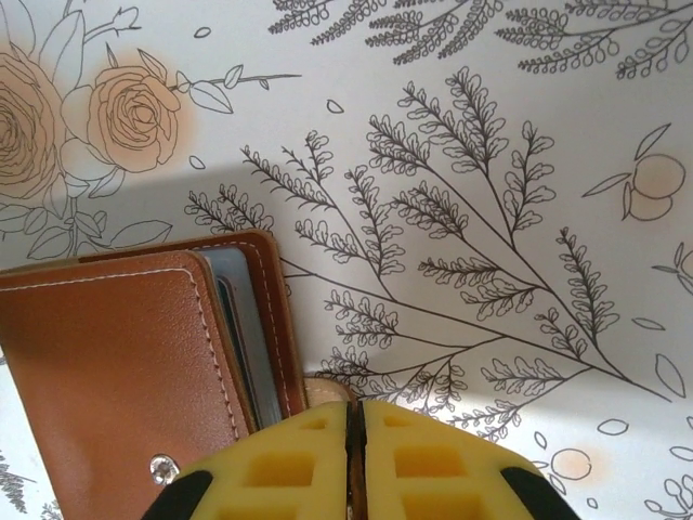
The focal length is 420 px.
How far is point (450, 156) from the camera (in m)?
0.092
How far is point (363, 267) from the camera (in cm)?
10.2
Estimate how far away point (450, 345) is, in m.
0.102
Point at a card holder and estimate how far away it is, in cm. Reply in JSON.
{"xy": [116, 343], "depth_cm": 9.3}
